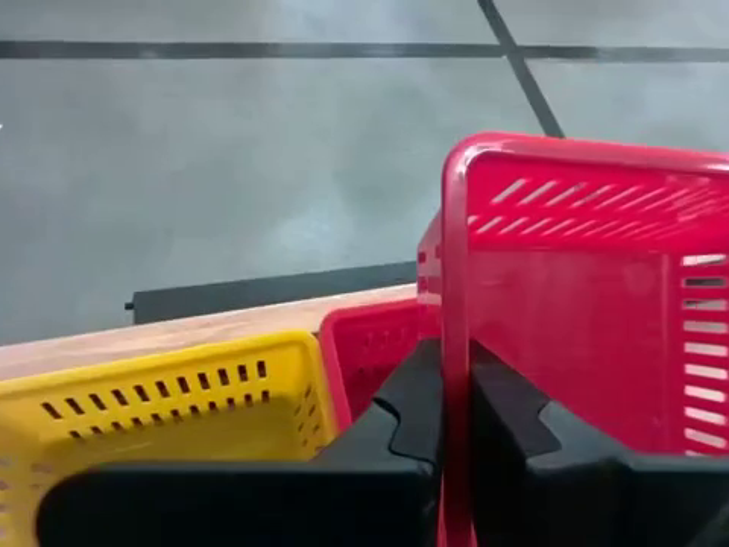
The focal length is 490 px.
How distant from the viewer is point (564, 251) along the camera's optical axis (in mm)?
161

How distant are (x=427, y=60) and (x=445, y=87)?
14.7 cm

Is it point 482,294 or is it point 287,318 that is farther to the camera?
point 287,318

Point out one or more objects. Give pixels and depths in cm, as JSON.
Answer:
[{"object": "tilted red basket", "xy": [661, 289], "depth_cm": 16.5}]

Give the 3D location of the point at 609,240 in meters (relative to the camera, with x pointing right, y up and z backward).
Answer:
(0.082, 0.011, -0.157)

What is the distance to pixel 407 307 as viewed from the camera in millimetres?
234

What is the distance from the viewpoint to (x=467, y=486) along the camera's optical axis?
83 mm

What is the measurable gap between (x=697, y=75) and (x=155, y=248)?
227.5cm

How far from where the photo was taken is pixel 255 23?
176.7 cm

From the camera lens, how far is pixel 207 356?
21.2 cm

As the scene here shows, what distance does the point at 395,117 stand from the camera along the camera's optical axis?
5.363 feet

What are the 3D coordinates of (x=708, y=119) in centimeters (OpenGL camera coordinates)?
(140.8, 63.2, -188.6)

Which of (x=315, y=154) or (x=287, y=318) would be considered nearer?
(x=287, y=318)

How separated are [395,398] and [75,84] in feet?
5.72

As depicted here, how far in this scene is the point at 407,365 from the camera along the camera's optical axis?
0.09 meters

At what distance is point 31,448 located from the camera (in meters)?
0.21

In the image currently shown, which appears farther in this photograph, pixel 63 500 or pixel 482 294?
pixel 482 294

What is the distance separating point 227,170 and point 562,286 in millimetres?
1372
